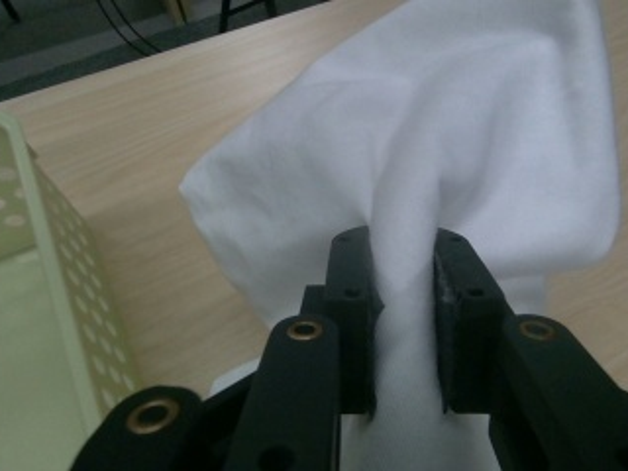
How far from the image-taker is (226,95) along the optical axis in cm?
33.2

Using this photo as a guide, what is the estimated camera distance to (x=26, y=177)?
0.192m

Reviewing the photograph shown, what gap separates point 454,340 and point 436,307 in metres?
0.012

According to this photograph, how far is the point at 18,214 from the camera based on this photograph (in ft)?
0.829

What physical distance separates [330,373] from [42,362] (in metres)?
0.230

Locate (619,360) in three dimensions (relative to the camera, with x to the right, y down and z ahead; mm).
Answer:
(168, 69, 217)

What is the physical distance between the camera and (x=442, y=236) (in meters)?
0.093

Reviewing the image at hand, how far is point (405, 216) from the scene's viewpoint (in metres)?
0.090

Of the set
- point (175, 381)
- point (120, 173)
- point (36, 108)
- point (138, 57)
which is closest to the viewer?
point (175, 381)

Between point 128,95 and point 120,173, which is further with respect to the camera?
point 128,95

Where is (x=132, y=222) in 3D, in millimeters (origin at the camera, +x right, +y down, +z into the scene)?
(-112, -8, 277)

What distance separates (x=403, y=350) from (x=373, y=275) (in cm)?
1.7

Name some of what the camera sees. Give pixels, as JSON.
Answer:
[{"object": "white cloth", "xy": [448, 148]}]

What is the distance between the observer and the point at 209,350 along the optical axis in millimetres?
234

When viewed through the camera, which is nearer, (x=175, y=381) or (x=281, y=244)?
(x=281, y=244)

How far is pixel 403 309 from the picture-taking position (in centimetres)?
8.4

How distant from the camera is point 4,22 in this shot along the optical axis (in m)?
1.479
